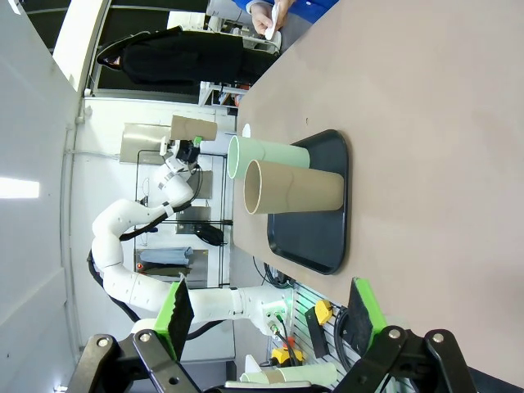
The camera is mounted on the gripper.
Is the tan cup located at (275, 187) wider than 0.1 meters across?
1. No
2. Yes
1
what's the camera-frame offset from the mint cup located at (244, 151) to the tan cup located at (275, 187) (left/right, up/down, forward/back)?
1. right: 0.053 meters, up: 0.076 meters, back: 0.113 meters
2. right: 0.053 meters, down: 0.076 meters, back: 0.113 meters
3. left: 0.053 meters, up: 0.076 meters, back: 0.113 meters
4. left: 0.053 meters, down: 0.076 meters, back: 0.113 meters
2
